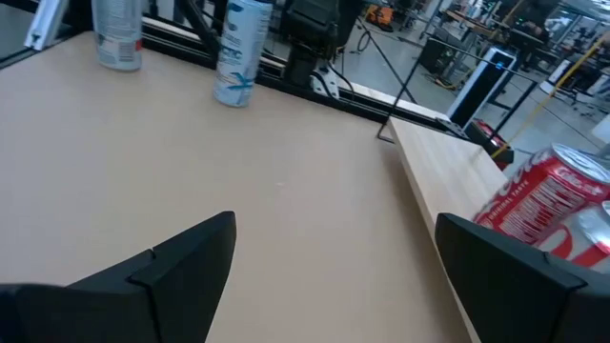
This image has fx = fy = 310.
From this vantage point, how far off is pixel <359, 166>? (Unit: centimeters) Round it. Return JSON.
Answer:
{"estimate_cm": 47}
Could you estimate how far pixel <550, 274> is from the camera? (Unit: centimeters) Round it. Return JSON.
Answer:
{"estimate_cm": 6}
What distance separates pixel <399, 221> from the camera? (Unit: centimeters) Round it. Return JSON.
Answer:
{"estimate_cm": 39}
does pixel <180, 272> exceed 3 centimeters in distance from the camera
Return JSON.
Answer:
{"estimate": true}
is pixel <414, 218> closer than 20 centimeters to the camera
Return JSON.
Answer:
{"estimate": false}
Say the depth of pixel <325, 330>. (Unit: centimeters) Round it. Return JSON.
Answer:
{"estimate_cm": 25}
